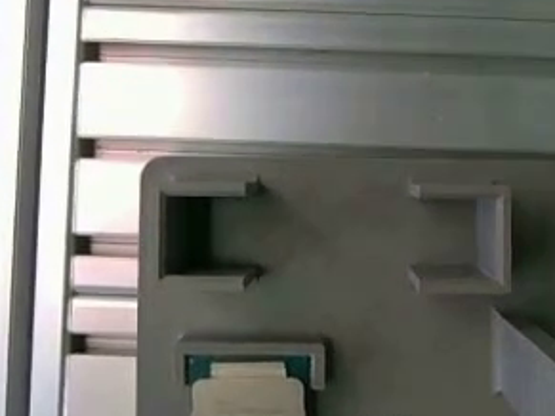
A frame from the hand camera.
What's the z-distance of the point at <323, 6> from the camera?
about 30.6 cm

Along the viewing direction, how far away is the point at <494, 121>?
about 30.1 cm

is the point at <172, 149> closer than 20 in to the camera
yes

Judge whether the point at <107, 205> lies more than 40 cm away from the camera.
no

